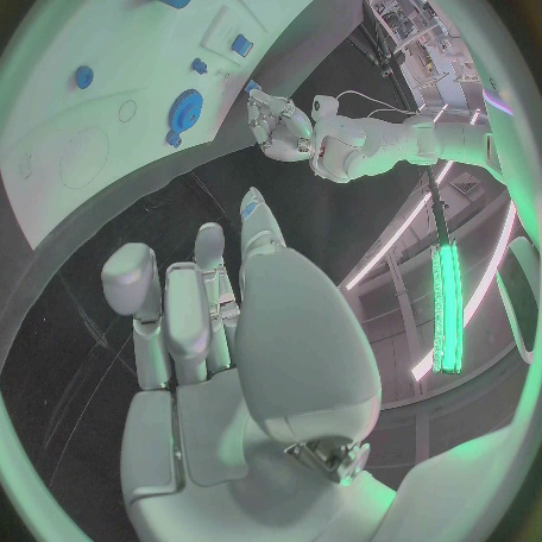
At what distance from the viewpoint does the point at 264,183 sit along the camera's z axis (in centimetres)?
98.2

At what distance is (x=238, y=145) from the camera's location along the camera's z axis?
1.750 ft

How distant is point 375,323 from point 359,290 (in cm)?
69.8

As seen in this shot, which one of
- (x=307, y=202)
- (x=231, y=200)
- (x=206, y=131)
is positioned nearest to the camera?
(x=206, y=131)

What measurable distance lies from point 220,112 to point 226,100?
0.027 m

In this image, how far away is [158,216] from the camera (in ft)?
1.916

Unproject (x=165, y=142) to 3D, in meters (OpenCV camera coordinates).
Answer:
(-0.171, -0.173, 0.195)

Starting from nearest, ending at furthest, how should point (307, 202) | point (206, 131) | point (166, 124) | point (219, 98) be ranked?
point (166, 124) → point (219, 98) → point (206, 131) → point (307, 202)

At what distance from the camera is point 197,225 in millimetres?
720

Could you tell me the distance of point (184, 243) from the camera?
672 millimetres

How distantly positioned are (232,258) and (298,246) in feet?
1.748

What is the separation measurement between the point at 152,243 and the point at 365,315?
3212 mm

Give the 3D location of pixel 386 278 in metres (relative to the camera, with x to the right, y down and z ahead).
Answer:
(2.292, 0.121, 2.705)

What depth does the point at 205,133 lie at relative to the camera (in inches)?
11.21

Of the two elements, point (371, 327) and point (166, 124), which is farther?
point (371, 327)

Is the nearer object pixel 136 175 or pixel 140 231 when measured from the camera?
pixel 136 175

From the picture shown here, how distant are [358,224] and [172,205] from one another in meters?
1.234

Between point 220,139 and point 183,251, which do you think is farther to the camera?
point 183,251

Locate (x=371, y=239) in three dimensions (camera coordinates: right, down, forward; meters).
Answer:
(0.830, -0.205, 1.169)

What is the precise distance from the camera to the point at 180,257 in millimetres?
649

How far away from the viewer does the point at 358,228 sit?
44.68 inches

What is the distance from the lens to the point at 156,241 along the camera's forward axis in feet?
1.901

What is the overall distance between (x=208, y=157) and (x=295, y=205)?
0.751 meters
